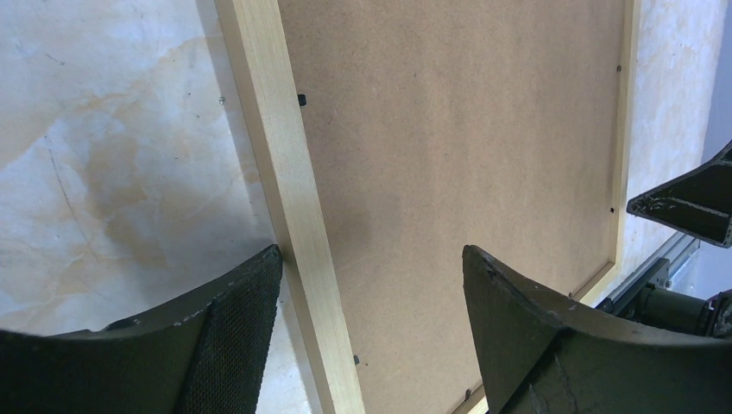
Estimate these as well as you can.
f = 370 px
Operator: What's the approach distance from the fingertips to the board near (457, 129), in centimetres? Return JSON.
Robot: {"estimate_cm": 8.1}
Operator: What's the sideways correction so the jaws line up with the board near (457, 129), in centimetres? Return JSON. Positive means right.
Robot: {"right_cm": 4.6}
